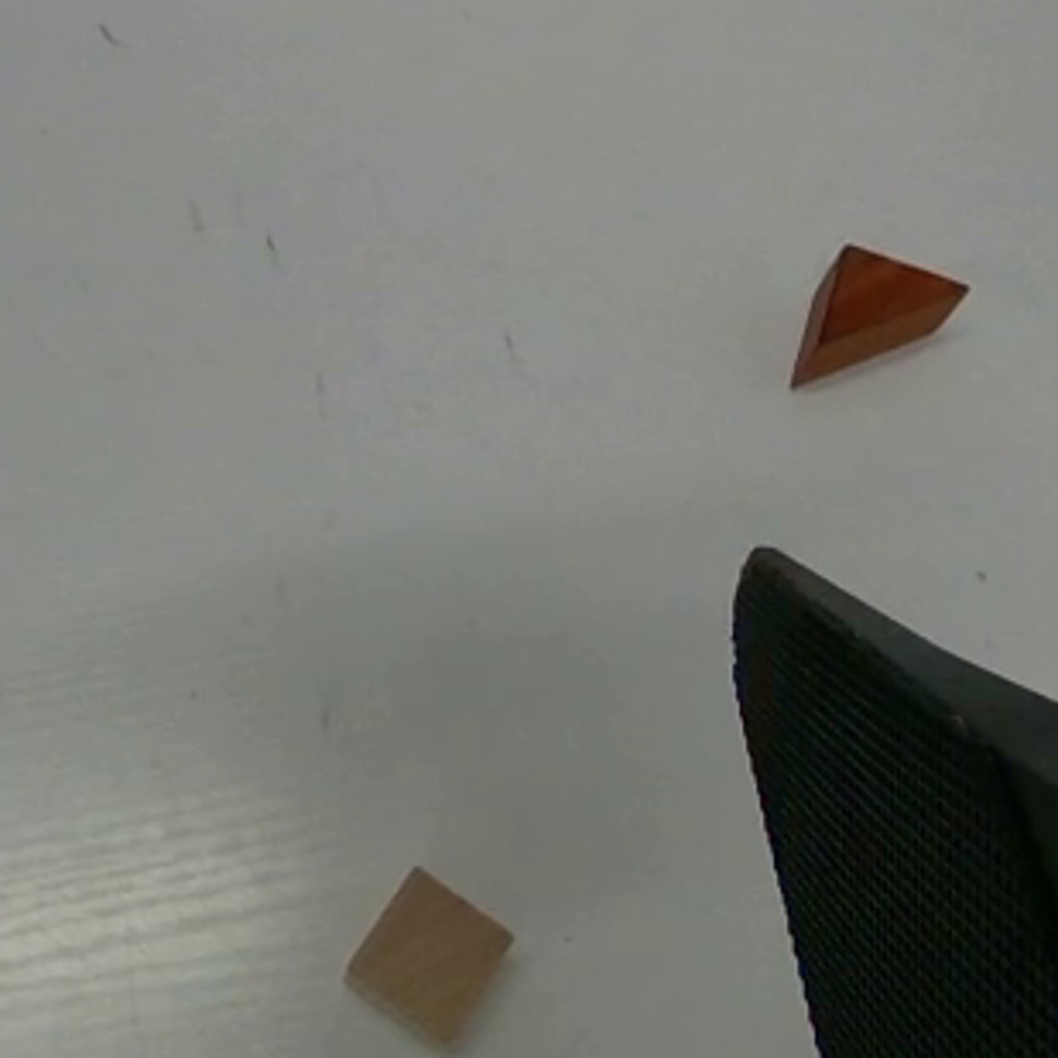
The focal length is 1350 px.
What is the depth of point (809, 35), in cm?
51.2
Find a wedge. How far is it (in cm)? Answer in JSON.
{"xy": [878, 309], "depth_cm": 42.2}
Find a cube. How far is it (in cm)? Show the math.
Position in the image: (429, 953)
Opposite edges: (393, 1017), (472, 905)
Apparent size = sqrt((472 - 393)^2 + (1017 - 905)^2) = 137 px
Real size ≈ 3.2 cm
Distance from the camera = focal length * real size / apparent size = 1350 * 3.2 / 137 = 31.5 cm
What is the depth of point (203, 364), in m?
0.427
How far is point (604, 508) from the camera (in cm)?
41.4
